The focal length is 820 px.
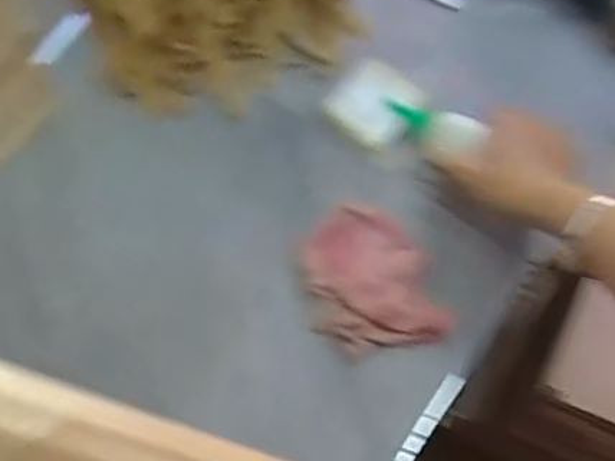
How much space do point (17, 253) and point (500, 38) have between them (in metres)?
0.525

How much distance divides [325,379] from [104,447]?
19.79 inches

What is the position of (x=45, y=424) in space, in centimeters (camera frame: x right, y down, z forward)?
(-8.0, 5.9, 24.2)

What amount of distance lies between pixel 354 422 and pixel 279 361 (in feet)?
0.291

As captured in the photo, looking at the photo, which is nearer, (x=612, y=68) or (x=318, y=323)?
(x=318, y=323)

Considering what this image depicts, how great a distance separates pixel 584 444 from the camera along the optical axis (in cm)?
83.7

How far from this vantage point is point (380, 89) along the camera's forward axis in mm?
798

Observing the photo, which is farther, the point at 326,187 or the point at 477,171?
the point at 326,187

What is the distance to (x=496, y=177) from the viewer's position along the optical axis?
0.679 m

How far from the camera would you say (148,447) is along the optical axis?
0.253 metres

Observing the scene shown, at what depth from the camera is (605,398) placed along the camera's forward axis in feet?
2.388

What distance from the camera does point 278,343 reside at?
0.739 meters

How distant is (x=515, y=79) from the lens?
898 millimetres

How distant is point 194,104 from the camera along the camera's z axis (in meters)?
0.787

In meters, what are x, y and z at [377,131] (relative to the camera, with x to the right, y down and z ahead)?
(0.063, -0.093, 0.796)

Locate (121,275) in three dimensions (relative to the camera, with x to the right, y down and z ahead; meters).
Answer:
(-0.171, 0.041, 0.733)

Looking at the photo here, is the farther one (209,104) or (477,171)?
(209,104)

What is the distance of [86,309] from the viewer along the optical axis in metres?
0.735

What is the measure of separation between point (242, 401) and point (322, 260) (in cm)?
15.0

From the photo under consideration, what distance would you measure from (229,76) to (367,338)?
11.44 inches

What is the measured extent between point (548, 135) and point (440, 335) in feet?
0.668
